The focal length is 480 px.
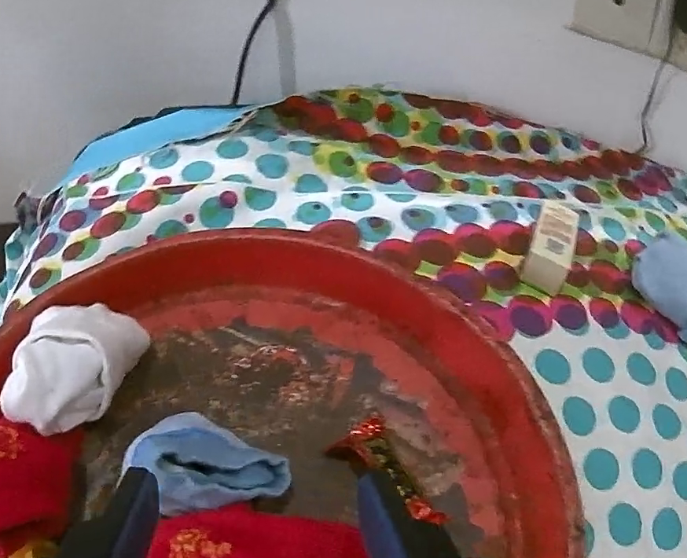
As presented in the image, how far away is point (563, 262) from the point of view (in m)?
0.280

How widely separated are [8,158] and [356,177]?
17.15 inches

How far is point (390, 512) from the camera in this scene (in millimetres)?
94

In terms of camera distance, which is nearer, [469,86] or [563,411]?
[563,411]

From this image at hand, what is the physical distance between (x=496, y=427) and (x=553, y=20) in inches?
13.27

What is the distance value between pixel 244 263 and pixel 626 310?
258 millimetres

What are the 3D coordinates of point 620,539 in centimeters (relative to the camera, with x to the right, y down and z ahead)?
(15.2, 12.5, 19.5)

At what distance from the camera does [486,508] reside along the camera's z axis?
20.6cm

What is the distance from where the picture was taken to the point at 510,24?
35.6 centimetres

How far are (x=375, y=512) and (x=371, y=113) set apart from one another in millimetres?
350

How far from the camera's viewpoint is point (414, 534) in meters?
0.086

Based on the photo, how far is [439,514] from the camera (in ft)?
0.634

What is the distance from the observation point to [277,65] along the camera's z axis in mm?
406

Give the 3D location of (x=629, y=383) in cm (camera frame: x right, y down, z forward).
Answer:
(18.0, 5.6, 25.7)

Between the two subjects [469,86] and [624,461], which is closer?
[624,461]

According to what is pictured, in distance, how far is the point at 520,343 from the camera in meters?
0.273

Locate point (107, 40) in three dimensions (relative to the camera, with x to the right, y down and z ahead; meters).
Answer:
(-0.209, -0.237, 0.379)

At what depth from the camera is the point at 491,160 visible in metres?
0.394

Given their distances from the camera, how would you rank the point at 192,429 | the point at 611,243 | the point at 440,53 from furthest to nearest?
the point at 440,53 > the point at 611,243 > the point at 192,429

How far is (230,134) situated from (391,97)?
0.138 metres

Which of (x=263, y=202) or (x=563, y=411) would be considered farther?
(x=263, y=202)

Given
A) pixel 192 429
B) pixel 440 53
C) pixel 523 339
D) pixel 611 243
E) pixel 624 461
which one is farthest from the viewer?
pixel 440 53

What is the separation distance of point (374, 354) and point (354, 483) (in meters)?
0.074
